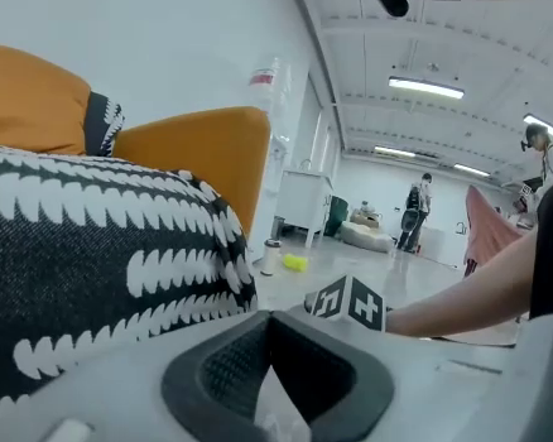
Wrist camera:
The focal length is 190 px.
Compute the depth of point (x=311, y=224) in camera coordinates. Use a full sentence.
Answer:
Measured from the camera, point (x=311, y=224) is 2.251 meters away.
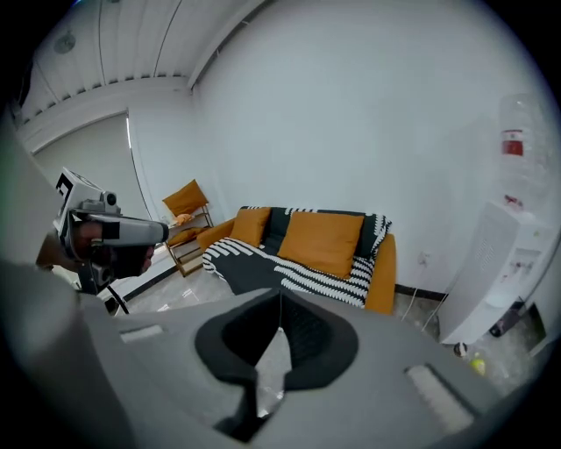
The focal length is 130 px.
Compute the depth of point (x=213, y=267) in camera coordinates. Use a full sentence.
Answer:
Measured from the camera, point (x=213, y=267) is 1.165 meters away.
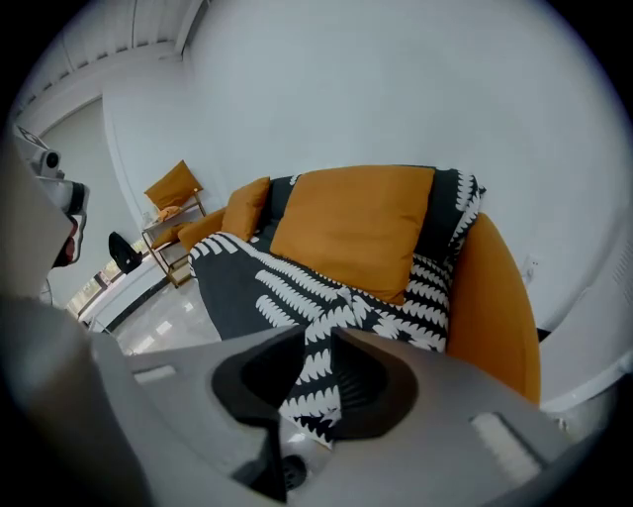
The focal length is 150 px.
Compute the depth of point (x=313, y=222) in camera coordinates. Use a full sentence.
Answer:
Measured from the camera, point (x=313, y=222) is 0.484 meters away.
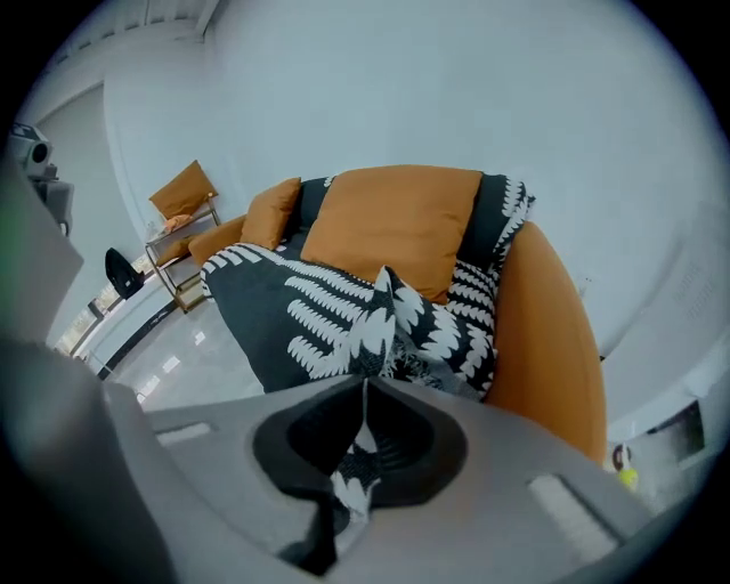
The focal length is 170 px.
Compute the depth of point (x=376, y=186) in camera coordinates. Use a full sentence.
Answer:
Measured from the camera, point (x=376, y=186) is 0.469 meters away.
